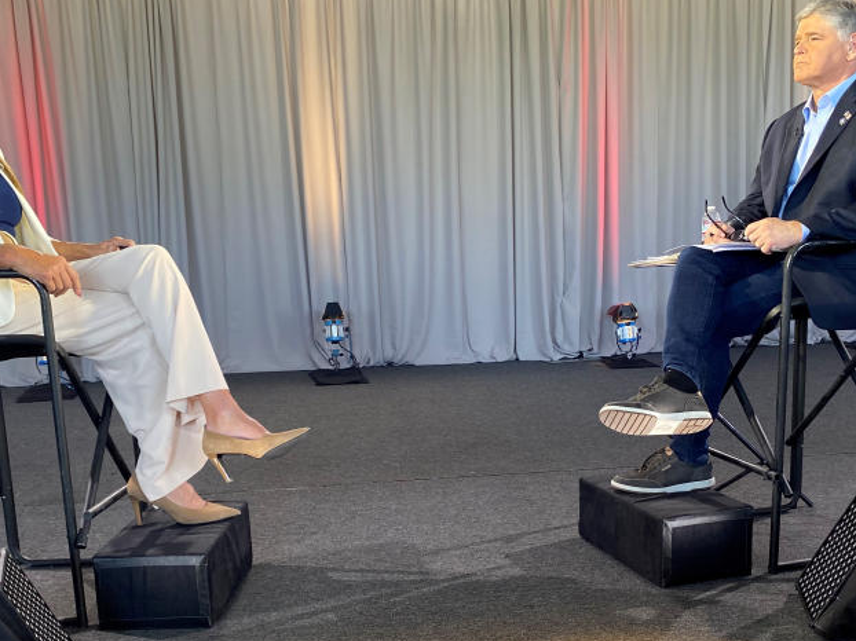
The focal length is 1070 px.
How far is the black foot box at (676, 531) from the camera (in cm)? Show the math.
Endpoints: (577, 525), (752, 548)
True span ≈ 38.9 cm
Apparent span = sqrt((752 - 577)^2 + (548 - 525)^2) = 177 px
Distance from the camera = focal length * true span / apparent span = 1070 * 38.9 / 177 = 235.2 cm
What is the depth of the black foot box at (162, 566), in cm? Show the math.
Endpoints: (90, 565), (252, 565)
True span ≈ 32.9 cm
Apparent span = 252 - 90 = 162 px
Distance from the camera = focal length * true span / apparent span = 1070 * 32.9 / 162 = 217.3 cm
